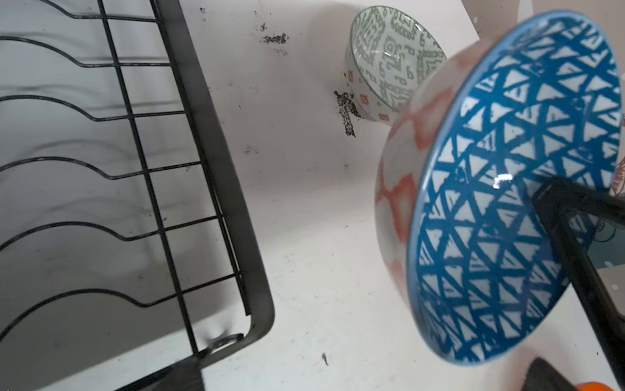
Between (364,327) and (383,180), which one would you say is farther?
(364,327)

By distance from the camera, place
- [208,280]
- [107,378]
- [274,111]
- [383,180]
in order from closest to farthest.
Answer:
1. [383,180]
2. [107,378]
3. [208,280]
4. [274,111]

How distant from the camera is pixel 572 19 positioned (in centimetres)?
10.0

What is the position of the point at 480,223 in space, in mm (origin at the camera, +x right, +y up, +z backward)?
(83, -13, -161)

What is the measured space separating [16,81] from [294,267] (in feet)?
0.659

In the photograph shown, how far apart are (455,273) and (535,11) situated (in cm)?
50.9

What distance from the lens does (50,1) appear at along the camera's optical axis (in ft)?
0.780

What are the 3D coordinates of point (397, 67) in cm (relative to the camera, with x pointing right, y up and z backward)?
(9.3, 12.8, -35.8)

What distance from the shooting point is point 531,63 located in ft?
0.410

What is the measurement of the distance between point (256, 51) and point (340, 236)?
0.171m

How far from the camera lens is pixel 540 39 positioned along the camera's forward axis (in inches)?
4.46

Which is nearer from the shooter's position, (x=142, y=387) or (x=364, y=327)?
(x=142, y=387)

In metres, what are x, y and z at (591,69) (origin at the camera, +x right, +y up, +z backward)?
(0.108, 0.045, -0.118)

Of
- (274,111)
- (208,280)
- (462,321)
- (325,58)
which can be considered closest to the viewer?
(462,321)

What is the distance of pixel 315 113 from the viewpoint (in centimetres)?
32.0

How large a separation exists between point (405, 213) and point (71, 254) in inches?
7.94

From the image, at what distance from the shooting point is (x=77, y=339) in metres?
0.208

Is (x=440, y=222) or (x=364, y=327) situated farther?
(x=364, y=327)

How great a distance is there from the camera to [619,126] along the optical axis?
0.413 ft

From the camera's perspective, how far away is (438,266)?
5.93 inches

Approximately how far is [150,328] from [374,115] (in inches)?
8.79

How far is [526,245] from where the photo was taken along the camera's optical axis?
154 mm

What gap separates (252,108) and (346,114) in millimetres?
90
